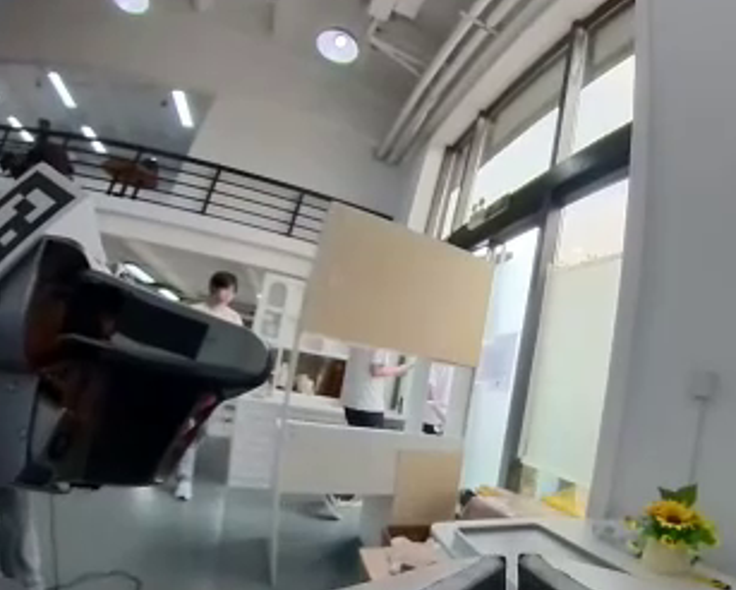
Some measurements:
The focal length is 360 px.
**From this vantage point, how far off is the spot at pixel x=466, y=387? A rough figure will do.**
About 198cm.

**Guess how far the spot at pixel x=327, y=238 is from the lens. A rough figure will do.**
Roughly 185cm.

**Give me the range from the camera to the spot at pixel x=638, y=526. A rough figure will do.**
Estimated at 54cm.

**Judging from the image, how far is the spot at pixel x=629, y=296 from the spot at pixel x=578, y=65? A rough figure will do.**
That's roughly 260cm.

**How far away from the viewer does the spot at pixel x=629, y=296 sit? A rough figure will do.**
About 108cm from the camera.

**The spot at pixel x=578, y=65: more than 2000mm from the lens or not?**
Yes.

